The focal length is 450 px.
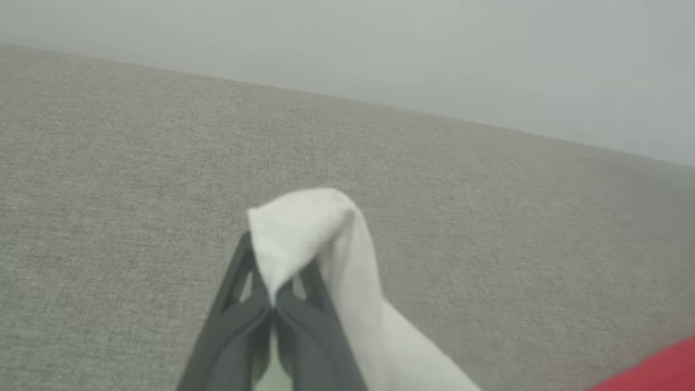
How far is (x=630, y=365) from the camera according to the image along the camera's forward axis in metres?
0.216

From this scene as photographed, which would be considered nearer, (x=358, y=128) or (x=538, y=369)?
(x=538, y=369)

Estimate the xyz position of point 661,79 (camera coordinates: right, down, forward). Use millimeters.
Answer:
(400, -148, 616)

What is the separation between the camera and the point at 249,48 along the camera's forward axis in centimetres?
52.4

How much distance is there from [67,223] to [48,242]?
0.044 ft

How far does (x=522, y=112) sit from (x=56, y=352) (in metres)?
0.601

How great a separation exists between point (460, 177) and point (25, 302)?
0.847ft

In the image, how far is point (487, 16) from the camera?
1.768ft

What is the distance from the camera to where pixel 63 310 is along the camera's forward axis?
0.518 ft

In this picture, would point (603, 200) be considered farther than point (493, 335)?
Yes

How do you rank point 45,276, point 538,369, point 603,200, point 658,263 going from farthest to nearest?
point 603,200 > point 658,263 > point 538,369 > point 45,276

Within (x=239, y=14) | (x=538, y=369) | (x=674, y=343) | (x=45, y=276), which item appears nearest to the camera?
(x=45, y=276)

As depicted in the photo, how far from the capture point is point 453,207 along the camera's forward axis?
0.915 feet

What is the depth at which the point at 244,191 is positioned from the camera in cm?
23.9

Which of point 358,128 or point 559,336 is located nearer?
point 559,336

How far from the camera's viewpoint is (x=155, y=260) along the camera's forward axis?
18.7cm

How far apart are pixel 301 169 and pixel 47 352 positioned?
0.163m

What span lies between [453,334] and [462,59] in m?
0.439

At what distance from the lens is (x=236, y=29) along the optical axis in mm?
509

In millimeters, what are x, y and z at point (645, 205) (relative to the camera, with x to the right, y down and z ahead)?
(218, 8, 353)

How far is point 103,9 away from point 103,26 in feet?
0.062

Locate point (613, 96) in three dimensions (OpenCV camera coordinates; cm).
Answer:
(34.2, -12.8, 62.2)

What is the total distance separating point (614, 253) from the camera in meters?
0.284
